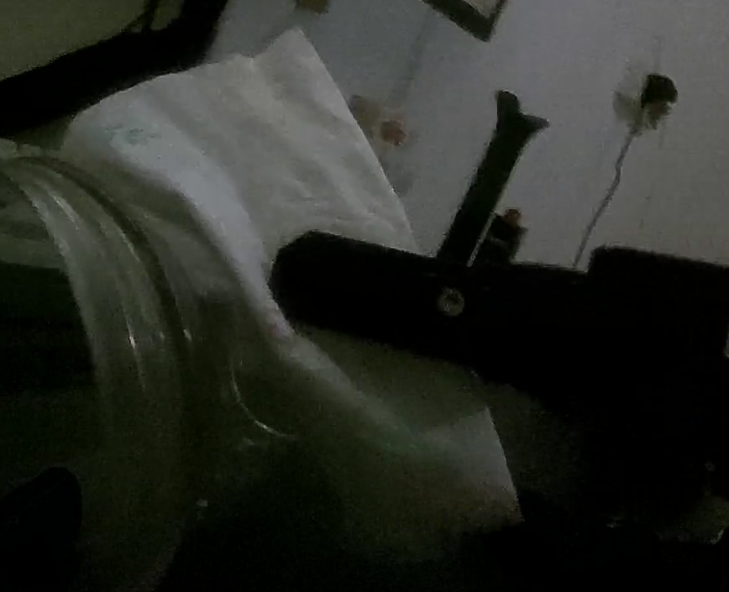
1. Straight-line distance, the spot at pixel [24, 47] to the spot at pixel [616, 53] in millimetres? No need to be exact.
Approximately 890 mm.
2. camera distance: the spot at pixel [390, 238] less than the spot at pixel [640, 81]?
Yes.
3. Out of the spot at pixel [348, 162] and the spot at pixel [503, 49], which is closer in?
Looks like the spot at pixel [348, 162].
4. What depth would a depth sensor at the camera report for the spot at pixel [354, 240] in millimetres? No need to be exact.
120 mm.
5. Find which of the spot at pixel [616, 53] and the spot at pixel [24, 47] lies farther from the camera.
The farther one is the spot at pixel [616, 53].
6. how far is the spot at pixel [390, 238] from the spot at pixel [503, 49] in real life
In millimetres, please. No need to be exact.
Around 782 mm.
